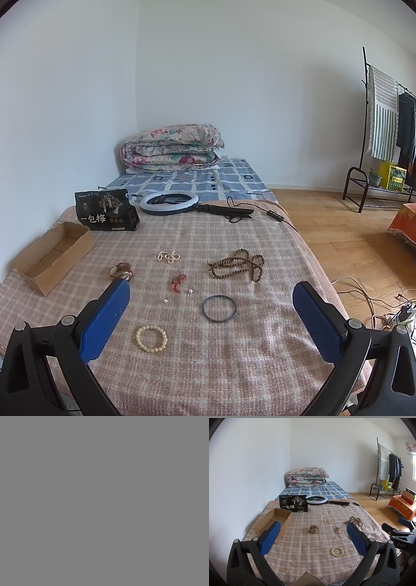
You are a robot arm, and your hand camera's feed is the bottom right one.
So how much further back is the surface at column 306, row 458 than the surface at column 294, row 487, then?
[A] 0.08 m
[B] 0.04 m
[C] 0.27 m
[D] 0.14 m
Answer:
[C] 0.27 m
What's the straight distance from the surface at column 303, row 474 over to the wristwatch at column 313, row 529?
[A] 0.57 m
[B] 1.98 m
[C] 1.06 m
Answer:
[C] 1.06 m
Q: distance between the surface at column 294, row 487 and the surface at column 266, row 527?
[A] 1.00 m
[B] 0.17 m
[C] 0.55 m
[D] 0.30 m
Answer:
[A] 1.00 m
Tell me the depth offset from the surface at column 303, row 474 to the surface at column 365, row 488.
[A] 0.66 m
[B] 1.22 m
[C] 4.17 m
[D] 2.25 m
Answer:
[A] 0.66 m
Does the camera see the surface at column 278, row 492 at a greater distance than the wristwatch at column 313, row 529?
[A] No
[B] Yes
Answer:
[B] Yes
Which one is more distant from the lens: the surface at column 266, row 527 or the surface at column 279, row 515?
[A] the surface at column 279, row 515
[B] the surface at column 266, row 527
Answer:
[A] the surface at column 279, row 515
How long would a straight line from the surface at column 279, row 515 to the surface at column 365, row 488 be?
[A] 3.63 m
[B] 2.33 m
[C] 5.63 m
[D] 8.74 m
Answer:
[B] 2.33 m
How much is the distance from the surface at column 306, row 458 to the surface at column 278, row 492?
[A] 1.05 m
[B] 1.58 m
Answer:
[A] 1.05 m
